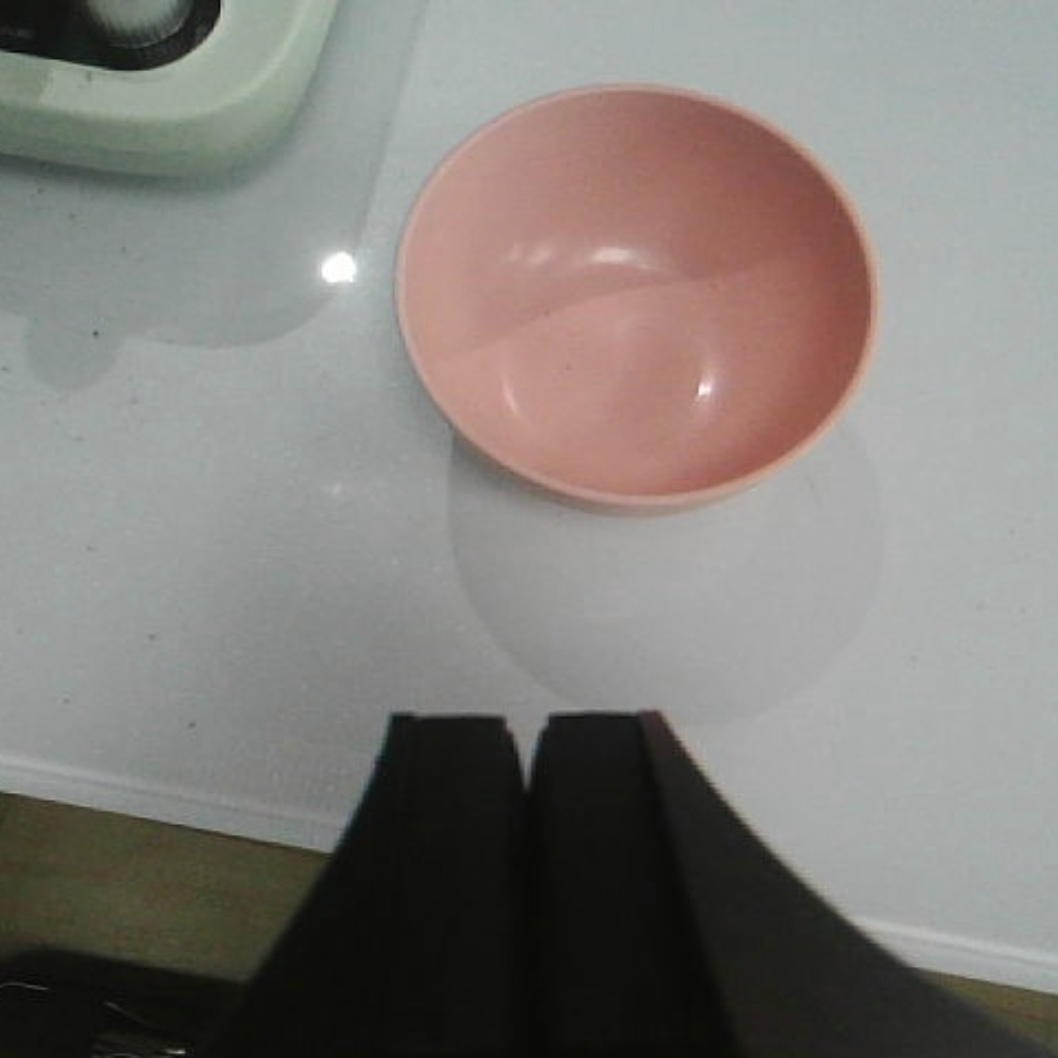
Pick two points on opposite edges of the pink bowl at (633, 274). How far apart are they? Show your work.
True size ≈ 13.6 cm
Edges: (397, 297), (871, 297)
Size in pixels = 871 - 397 = 474 px
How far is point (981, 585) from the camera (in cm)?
33.6
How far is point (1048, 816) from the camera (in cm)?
31.2
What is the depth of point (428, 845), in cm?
8.5
